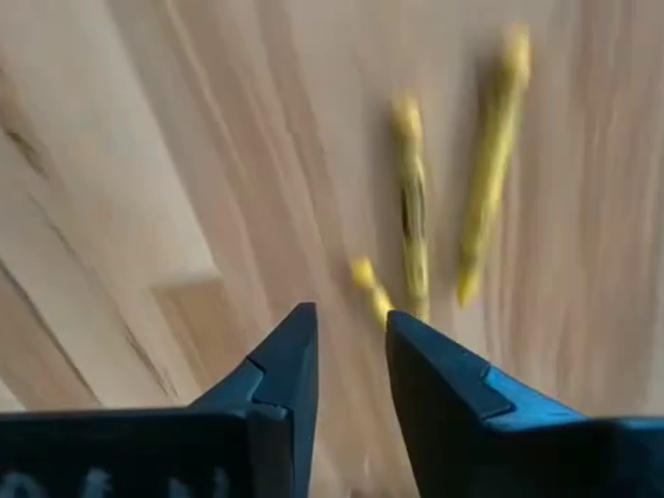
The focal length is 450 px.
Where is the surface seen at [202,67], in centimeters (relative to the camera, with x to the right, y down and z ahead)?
(-4.1, -5.8, 14.2)

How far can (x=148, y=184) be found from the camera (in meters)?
0.163

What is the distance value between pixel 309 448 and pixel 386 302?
0.346 feet

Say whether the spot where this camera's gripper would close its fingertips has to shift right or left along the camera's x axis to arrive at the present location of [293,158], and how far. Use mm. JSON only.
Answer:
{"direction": "left", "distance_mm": 21}

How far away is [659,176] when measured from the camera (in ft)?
0.504

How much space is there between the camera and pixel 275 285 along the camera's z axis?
0.183 metres

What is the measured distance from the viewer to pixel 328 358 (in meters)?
0.201

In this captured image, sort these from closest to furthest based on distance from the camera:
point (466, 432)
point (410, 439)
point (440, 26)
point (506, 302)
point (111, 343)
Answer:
point (466, 432) < point (410, 439) < point (440, 26) < point (506, 302) < point (111, 343)

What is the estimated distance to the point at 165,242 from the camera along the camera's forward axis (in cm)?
17.5

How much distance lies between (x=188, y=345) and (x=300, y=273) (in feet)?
0.216

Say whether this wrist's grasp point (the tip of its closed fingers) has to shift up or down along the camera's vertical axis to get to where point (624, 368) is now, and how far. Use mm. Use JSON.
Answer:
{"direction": "down", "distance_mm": 33}

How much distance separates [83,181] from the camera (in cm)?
16.4

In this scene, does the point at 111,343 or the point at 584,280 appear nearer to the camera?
the point at 584,280

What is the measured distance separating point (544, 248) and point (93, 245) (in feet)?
0.574

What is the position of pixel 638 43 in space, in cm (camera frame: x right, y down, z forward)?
(9.0, -6.1, 13.4)

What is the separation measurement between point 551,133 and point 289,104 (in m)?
0.086

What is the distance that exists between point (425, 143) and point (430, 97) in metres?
0.015

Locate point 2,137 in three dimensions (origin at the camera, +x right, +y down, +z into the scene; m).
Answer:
(-0.118, -0.040, 0.156)

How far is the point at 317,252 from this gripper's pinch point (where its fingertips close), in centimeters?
6.8

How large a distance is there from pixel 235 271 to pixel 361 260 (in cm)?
5.1

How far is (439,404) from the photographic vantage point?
0.241 feet

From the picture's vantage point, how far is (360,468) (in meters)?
0.238

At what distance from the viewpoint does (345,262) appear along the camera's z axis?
17.6 centimetres

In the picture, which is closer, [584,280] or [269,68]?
[269,68]

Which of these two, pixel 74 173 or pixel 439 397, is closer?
pixel 439 397

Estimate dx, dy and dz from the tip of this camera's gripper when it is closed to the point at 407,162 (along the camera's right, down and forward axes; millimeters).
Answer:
(18, -48, 45)

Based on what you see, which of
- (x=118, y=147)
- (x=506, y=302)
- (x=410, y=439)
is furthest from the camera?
(x=506, y=302)
